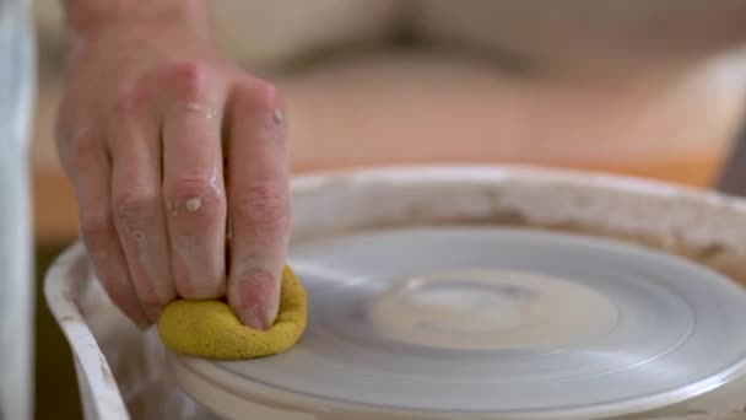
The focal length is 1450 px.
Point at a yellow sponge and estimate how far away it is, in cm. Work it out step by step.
Location: (230, 330)
Endpoints: (161, 335), (306, 317)
Span in pixels = √((306 - 161)² + (335 - 317)²) = 146 px
Actual span ≈ 5.6 cm
Depth = focal length × actual span / span in pixels = 1450 × 5.6 / 146 = 55.6 cm
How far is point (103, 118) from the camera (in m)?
0.56
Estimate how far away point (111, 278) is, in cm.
56.6
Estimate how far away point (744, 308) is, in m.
0.61
